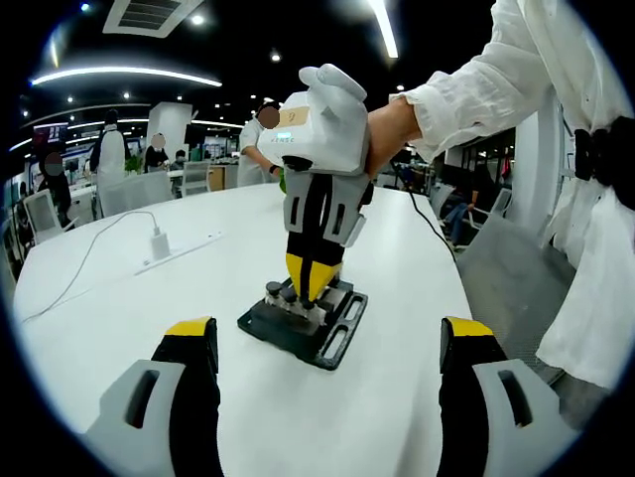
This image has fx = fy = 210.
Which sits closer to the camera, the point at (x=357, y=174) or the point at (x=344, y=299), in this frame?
The point at (x=357, y=174)

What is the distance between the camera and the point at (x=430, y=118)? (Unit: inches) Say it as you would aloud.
Seven inches

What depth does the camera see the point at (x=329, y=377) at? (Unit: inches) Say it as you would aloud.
Seven inches

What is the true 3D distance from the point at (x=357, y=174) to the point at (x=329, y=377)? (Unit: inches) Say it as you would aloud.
Eight inches

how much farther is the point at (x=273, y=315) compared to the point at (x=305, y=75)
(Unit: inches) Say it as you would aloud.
Four inches

